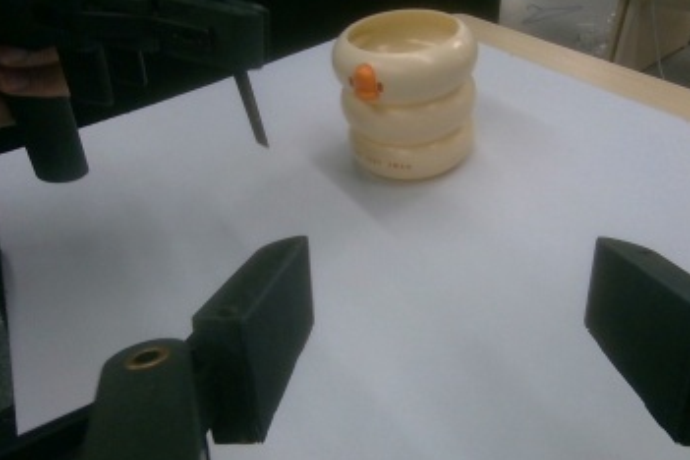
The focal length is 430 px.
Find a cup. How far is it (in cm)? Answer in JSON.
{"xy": [407, 87], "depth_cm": 27.3}
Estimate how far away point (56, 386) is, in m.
0.23
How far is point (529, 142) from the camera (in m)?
0.36
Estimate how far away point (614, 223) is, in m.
0.29
